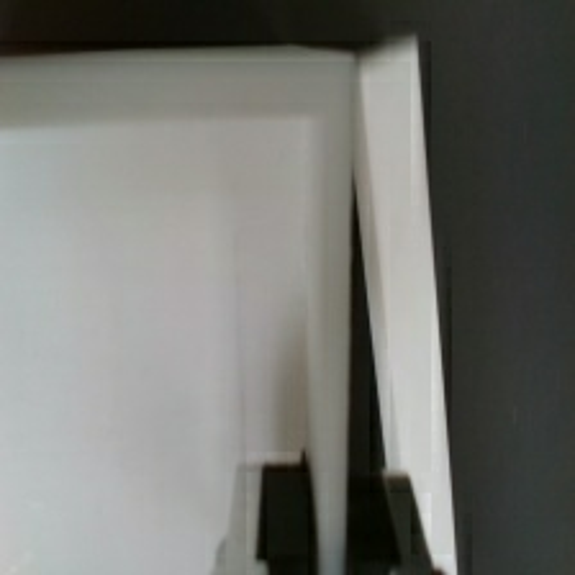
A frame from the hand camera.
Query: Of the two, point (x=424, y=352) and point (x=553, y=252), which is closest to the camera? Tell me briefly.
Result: Point (x=424, y=352) is closest.
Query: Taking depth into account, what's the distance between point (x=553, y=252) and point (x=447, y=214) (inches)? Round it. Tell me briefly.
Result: It's about 2 inches.
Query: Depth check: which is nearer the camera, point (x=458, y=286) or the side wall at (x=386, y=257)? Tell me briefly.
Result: Should be the side wall at (x=386, y=257).
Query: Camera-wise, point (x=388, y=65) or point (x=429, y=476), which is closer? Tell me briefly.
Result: Should be point (x=388, y=65).
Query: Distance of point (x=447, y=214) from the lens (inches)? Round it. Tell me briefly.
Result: I'd say 7 inches.
